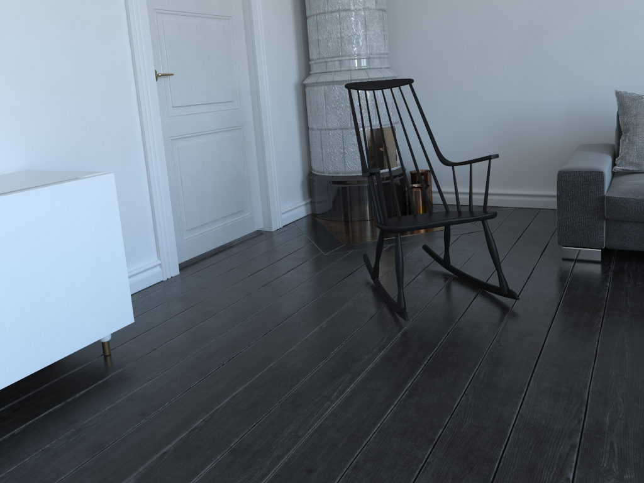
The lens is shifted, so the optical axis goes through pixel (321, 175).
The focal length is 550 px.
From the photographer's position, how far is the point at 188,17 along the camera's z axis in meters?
3.32

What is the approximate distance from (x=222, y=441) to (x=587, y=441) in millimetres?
1013

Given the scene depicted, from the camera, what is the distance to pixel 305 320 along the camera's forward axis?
2.41 meters

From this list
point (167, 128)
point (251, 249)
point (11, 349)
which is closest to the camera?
point (11, 349)

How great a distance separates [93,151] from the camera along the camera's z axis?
8.87 ft

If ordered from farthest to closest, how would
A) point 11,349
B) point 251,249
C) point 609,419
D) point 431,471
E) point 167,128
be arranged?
point 251,249 → point 167,128 → point 11,349 → point 609,419 → point 431,471

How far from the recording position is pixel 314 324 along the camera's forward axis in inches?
92.8

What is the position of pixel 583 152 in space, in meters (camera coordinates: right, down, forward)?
(1.55, -0.14, 3.29)

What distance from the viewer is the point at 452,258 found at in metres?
3.07

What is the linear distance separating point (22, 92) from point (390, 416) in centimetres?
199

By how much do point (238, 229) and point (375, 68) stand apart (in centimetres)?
150

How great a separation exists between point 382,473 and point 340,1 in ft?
10.3

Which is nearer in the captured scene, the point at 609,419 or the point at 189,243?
the point at 609,419

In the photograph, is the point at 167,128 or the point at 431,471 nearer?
the point at 431,471

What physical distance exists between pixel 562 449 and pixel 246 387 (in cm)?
99

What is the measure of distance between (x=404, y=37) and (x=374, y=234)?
1.64 metres

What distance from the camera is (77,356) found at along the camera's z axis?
223 centimetres

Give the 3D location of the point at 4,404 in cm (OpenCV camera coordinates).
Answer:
(-109, 79, 191)

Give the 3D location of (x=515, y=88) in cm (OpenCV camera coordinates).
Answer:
(139, -62, 398)

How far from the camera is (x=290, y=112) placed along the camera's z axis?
13.7 feet

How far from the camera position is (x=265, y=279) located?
297 centimetres

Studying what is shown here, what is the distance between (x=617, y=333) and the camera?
2.08 metres
